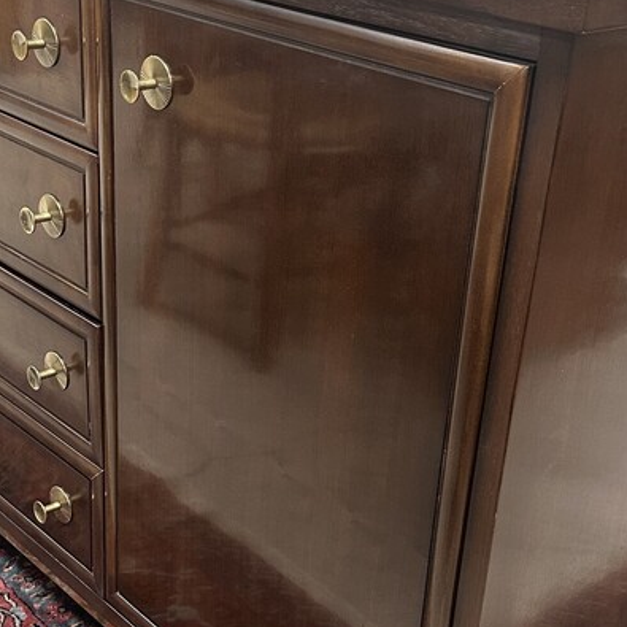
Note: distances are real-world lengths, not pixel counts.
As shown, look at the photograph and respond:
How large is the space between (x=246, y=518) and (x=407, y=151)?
1.44 ft

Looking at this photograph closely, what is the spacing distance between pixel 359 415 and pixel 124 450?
1.31ft

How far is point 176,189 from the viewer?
111 centimetres

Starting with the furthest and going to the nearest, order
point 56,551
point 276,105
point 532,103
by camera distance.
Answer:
point 56,551
point 276,105
point 532,103

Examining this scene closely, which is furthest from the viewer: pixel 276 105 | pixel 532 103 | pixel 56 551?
pixel 56 551

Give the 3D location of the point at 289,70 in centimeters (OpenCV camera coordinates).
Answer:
(-2, -20, 95)

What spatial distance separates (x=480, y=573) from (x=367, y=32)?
0.43 meters

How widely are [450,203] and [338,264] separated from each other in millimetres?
137

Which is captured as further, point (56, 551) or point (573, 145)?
point (56, 551)

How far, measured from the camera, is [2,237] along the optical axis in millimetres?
1410

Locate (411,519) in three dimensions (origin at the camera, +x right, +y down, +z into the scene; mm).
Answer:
(82, 172, 967)

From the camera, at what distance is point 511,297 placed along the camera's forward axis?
2.74ft

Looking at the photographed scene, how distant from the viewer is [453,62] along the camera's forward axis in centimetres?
82

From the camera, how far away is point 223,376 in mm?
1122

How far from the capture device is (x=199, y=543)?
122cm

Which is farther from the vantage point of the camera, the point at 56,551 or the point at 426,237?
the point at 56,551

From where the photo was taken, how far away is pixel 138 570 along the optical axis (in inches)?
52.3

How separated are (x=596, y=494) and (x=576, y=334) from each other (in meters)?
0.18

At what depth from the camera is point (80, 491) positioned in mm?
1396

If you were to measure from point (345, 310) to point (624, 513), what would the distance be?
0.32 meters

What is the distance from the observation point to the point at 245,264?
1.06 m

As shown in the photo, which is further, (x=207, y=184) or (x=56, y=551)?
(x=56, y=551)

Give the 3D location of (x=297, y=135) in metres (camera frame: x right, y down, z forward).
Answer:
(-0.01, -0.15, 0.96)
